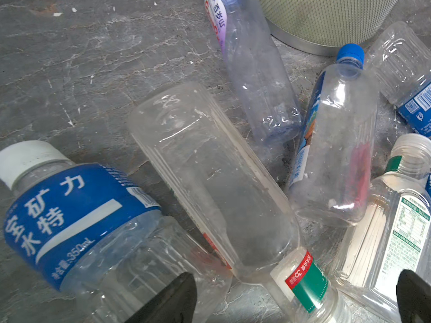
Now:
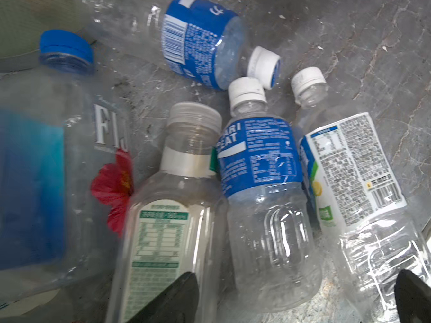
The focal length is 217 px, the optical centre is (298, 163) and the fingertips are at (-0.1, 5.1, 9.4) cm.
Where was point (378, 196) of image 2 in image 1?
out of view
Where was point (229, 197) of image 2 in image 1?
out of view
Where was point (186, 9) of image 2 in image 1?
out of view
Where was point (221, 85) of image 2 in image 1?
out of view
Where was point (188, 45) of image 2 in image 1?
out of view
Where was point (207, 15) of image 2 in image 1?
out of view
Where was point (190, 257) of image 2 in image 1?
[423, 249]
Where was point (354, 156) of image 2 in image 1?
out of view
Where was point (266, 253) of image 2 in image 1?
out of view
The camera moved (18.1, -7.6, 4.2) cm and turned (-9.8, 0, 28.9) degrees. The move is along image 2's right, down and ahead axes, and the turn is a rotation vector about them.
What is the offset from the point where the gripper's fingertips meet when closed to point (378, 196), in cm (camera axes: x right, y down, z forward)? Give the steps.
Same point in image 1: out of view, so can't triangulate
Estimated depth ≈ 15.1 cm
Right of the camera = (x − centre x) × depth / focal length = (378 − 298) × 15.1 / 217 = 5.6 cm
Down from the camera = (y − centre y) × depth / focal length = (196 − 163) × 15.1 / 217 = 2.3 cm
Offset = (right, down, depth) − fingertips = (5.6, 2.3, 15.1) − (-0.1, 5.1, 9.4) = (5.7, -2.8, 5.7) cm
Between the fingers? no
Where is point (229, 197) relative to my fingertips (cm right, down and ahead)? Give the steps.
Same point in image 1: out of view, so can't triangulate
Estimated depth ≈ 15.2 cm
Right of the camera = (x − centre x) × depth / focal length = (229 − 298) × 15.2 / 217 = -4.8 cm
Down from the camera = (y − centre y) × depth / focal length = (197 − 163) × 15.2 / 217 = 2.4 cm
Offset = (right, down, depth) − fingertips = (-4.8, 2.4, 15.2) − (-0.1, 5.1, 9.4) = (-4.7, -2.7, 5.8) cm
Between the fingers? no
